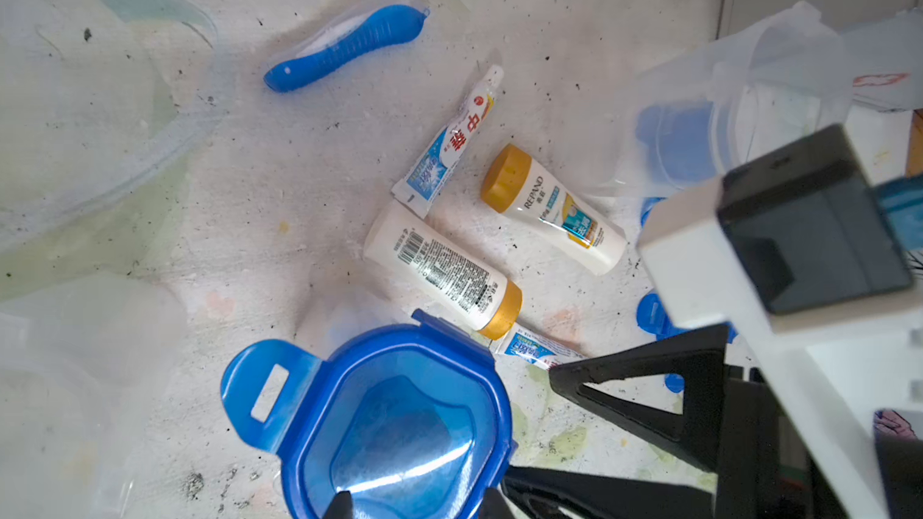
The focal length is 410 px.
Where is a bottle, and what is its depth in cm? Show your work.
Location: (525, 192)
Opposite edges: (491, 165), (615, 264)
Apparent size = √((615 - 491)² + (264 - 165)²) = 159 px
Physical size ≈ 12.1 cm
Depth = focal length · physical size / apparent size = 410 · 12.1 / 159 = 31.2 cm
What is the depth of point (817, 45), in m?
0.196
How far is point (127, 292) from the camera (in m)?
0.241
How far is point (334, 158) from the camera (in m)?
0.266
